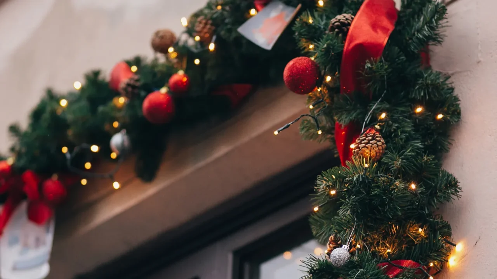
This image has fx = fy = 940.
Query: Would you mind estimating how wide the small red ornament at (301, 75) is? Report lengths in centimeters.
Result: 6.1
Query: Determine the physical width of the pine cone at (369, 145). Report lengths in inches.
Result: 1.9
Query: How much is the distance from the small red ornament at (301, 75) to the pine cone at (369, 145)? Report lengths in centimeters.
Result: 18.3
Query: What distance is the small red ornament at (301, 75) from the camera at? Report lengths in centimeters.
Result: 154.3
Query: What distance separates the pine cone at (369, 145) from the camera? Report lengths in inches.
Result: 56.7
